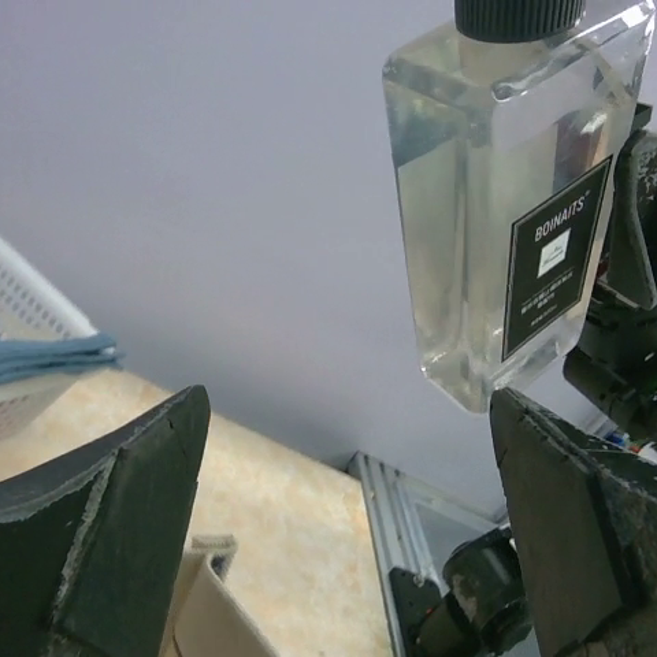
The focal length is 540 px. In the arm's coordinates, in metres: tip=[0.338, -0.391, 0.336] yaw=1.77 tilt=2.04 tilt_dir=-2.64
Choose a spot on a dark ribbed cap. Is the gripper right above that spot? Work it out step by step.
Dark ribbed cap: at (496, 21)
Where the gripper would land: below the image
Error right in the image: about -0.015 m
Error up in the image: about 0.035 m
Image right, in the arm's axes = (cos(yaw), sin(yaw)) = (cos(1.77), sin(1.77)) = (-0.198, 0.980)
Image up, in the arm's axes = (-sin(yaw), cos(yaw)) = (-0.980, -0.198)
Move = error right * image right + error up * image up = -0.015 * (-0.198, 0.980) + 0.035 * (-0.980, -0.198) = (-0.031, -0.022) m
Target = tip + move = (0.338, -0.391) + (-0.031, -0.022) = (0.307, -0.413) m
Distance to move = sqrt((-0.031)^2 + (-0.022)^2) = 0.038 m
Lined up (within 0.02 m)? 0.038 >= 0.02, so no
